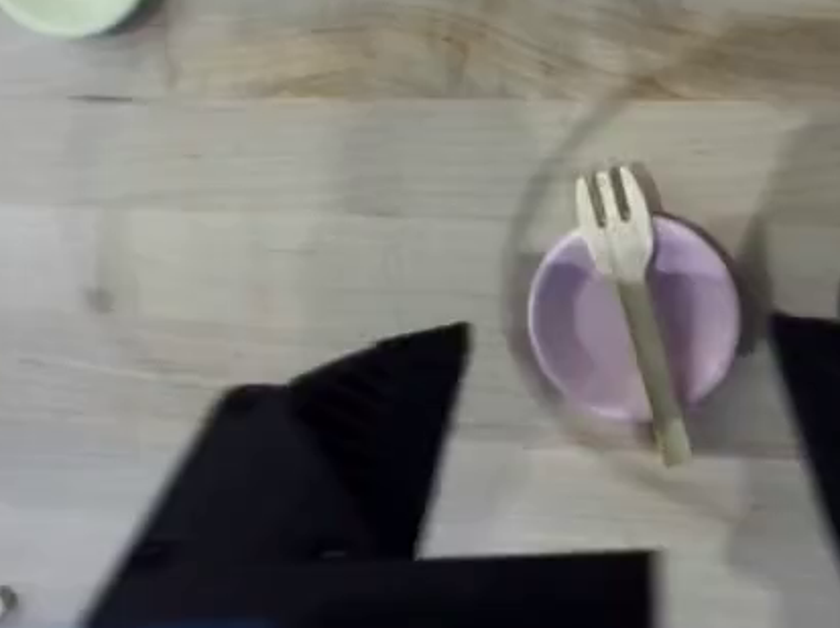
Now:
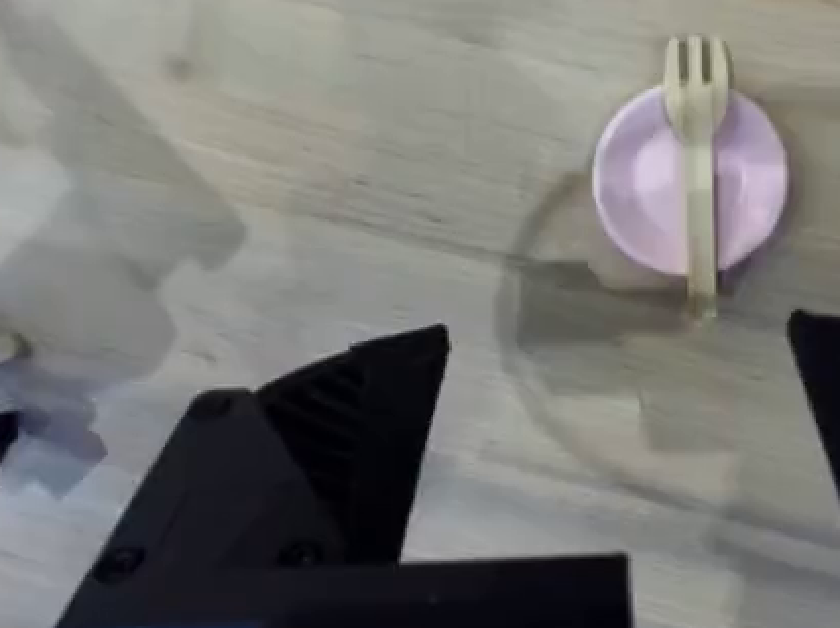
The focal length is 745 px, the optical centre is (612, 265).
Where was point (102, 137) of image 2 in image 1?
[40, 380]
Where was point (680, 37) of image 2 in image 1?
[587, 175]
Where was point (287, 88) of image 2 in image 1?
[206, 298]
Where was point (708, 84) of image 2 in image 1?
[627, 215]
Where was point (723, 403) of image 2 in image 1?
[724, 542]
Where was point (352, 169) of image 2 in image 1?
[288, 367]
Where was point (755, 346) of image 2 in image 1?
[746, 476]
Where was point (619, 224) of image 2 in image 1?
[568, 379]
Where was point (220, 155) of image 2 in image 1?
[156, 377]
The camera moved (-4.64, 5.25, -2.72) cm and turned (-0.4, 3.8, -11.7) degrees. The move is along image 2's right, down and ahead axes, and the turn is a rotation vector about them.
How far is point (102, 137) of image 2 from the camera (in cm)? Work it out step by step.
In image 1: (40, 380)
Lens distortion: small
Corrected for the turn = (40, 380) rotated by (0.4, -3.8, 11.7) degrees = (-54, 251)
Shift in x = -54 - 102 = -156 px
Pixels from centre = -54 - 612 = -666 px
Depth = (focal length × move right - pixels from centre × move ahead) / shift = (745 × (-4.64) - (-666) × (-2.72)) / (-156) = (-3456.8 - 1811.52) / (-156) = -5268.32 / (-156) = 33.8 cm
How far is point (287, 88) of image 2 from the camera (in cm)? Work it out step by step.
In image 1: (206, 298)
Lens distortion: small
Corrected for the turn = (206, 298) rotated by (0.4, -3.8, 11.7) degrees = (142, 203)
Shift in x = 142 - 287 = -145 px
Pixels from centre = 142 - 612 = -470 px
Depth = (focal length × move right - pixels from centre × move ahead) / shift = (745 × (-4.64) - (-470) × (-2.72)) / (-145) = (-3456.8 - 1278.4) / (-145) = -4735.2 / (-145) = 32.7 cm
